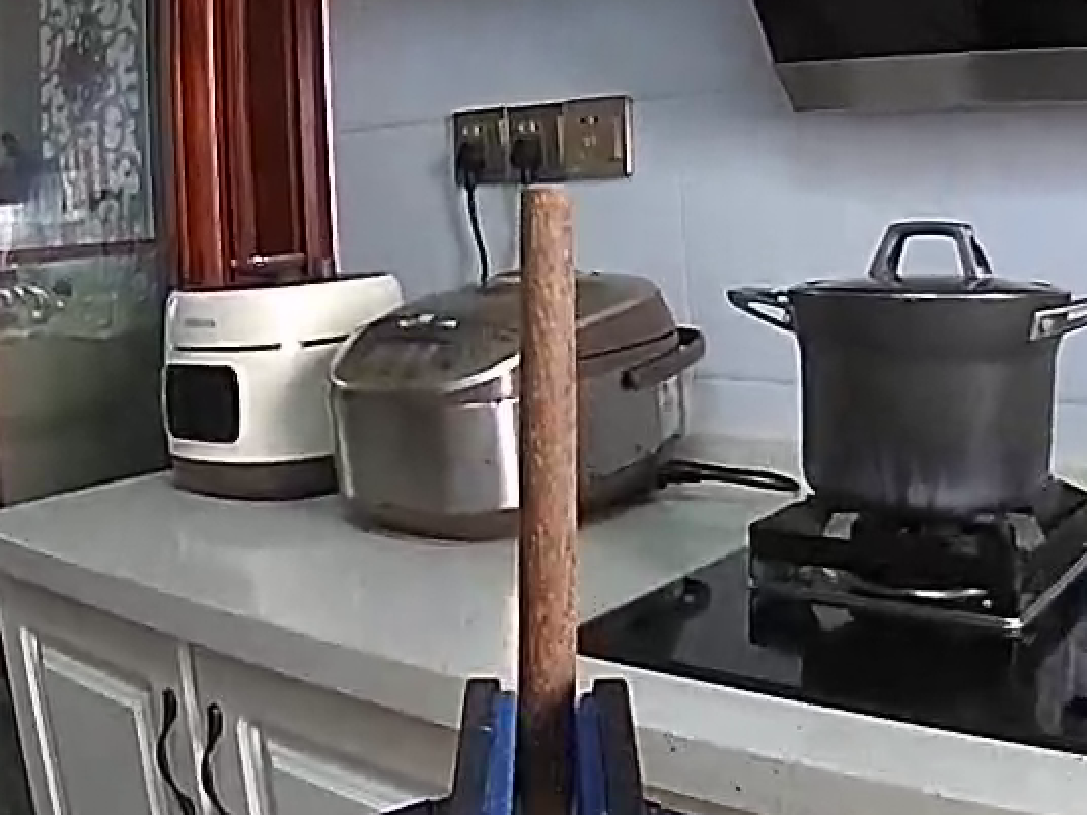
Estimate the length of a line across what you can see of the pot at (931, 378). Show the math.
Physical span ≈ 25.7 cm
Edge pixels: (729, 292), (1051, 430)
Span in the image = √((1051 - 729)² + (430 - 292)²) = 350 px
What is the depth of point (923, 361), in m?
0.810
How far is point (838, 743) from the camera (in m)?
0.656
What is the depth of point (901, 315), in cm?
81.0
